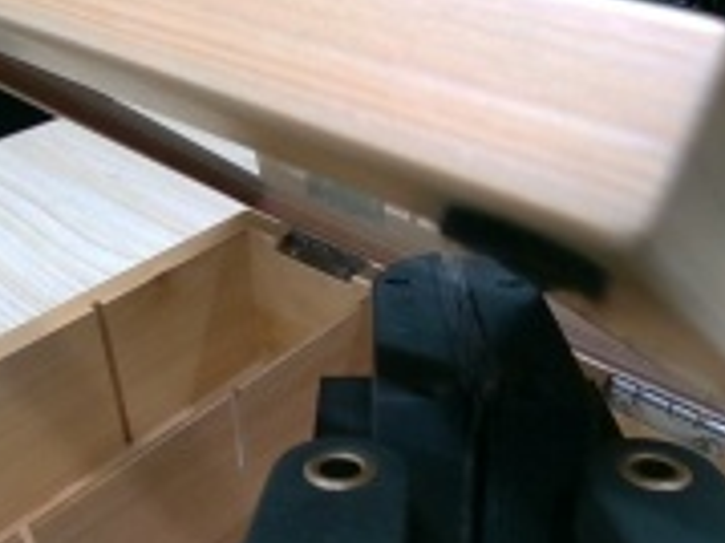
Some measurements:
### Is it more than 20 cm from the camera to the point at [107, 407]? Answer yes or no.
Yes

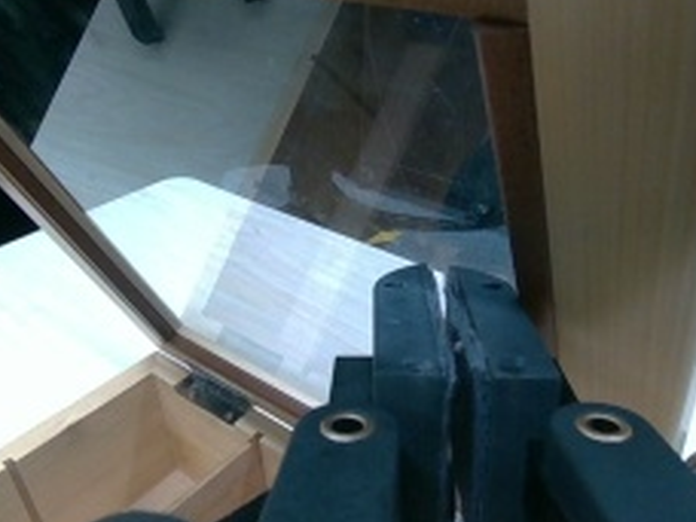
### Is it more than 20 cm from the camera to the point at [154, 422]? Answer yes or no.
Yes

